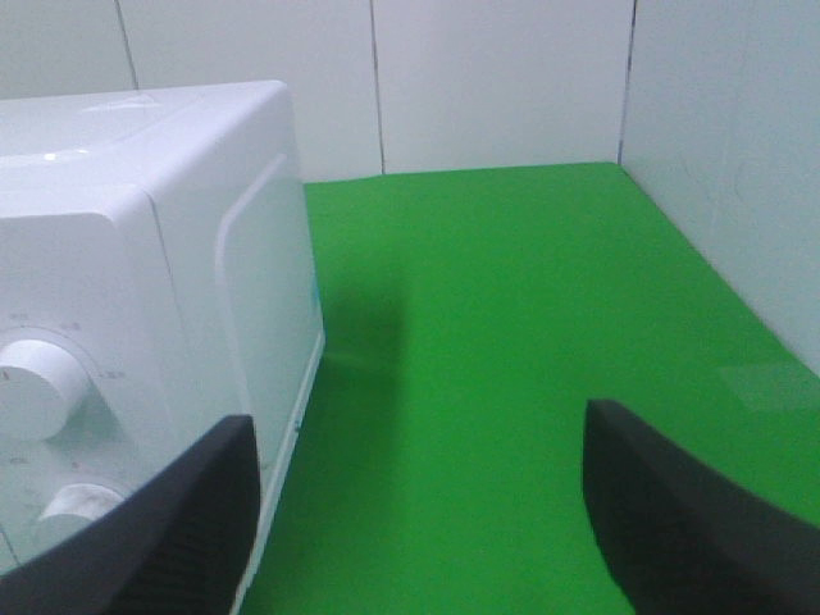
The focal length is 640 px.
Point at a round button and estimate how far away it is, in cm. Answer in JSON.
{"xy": [44, 383], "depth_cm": 23.7}
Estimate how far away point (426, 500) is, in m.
0.422
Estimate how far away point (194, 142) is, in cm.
31.1
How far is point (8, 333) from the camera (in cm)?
24.7
